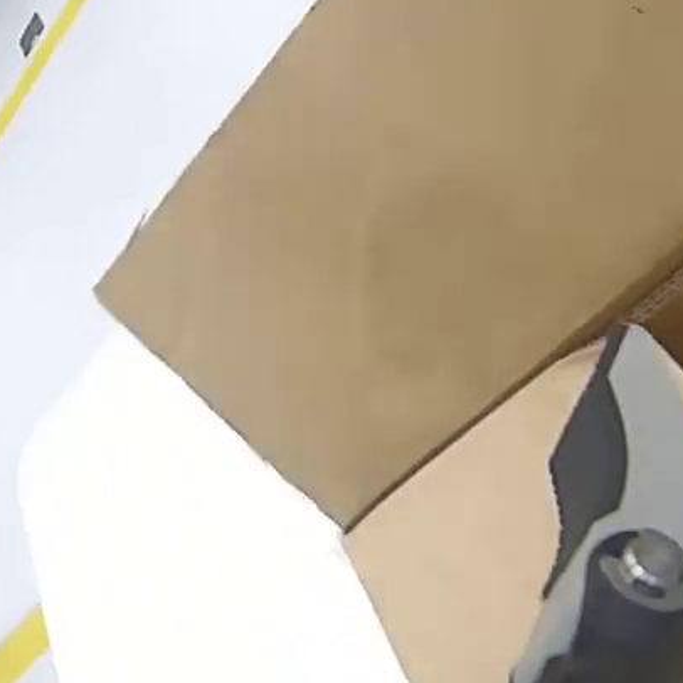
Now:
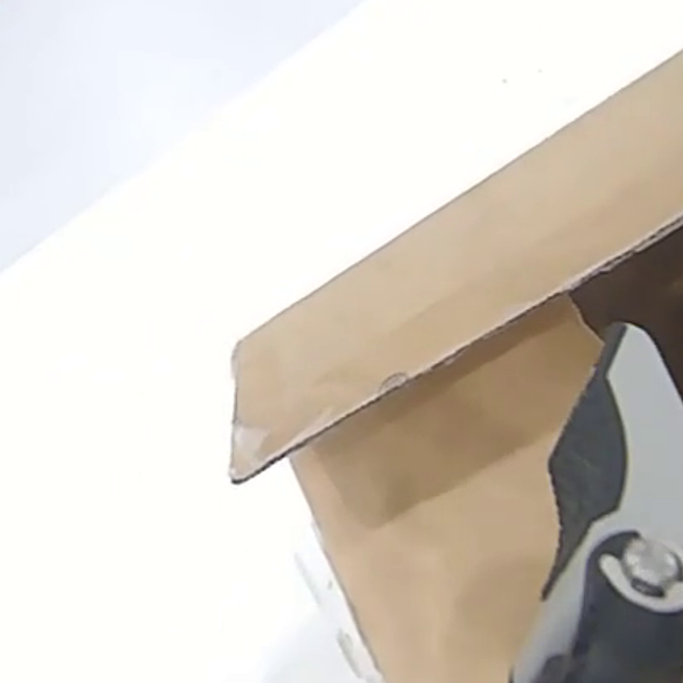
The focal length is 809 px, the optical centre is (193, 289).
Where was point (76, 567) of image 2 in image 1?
[253, 643]
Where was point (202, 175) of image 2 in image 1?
hidden
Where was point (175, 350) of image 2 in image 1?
hidden
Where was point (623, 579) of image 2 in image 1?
on the gripper
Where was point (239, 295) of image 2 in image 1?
hidden
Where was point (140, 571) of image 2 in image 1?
[319, 647]
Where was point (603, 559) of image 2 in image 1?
on the gripper
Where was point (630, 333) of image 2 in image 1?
on the gripper
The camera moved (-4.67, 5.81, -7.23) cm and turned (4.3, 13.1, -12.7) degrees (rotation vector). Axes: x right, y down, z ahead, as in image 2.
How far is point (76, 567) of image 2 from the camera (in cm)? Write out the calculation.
Match in image 1: (253, 643)
Lens distortion: small
With the camera's turn undone = (253, 643) rotated by (-4.3, -13.1, 12.7) degrees = (-25, 710)
Parallax in y = 710 - 567 = 143 px
Pixels from centre = 710 - 289 = 421 px
Depth = (focal length * move down - pixels from centre * move ahead) / parallax = (809 * 5.81 - 421 * (-7.23)) / 143 = (4700.29 - (-3043.83)) / 143 = 7744.12 / 143 = 54.2 cm
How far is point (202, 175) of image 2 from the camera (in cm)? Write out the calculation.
Match in image 1: hidden, so can't triangulate
Depth by eye ≈ 63.8 cm
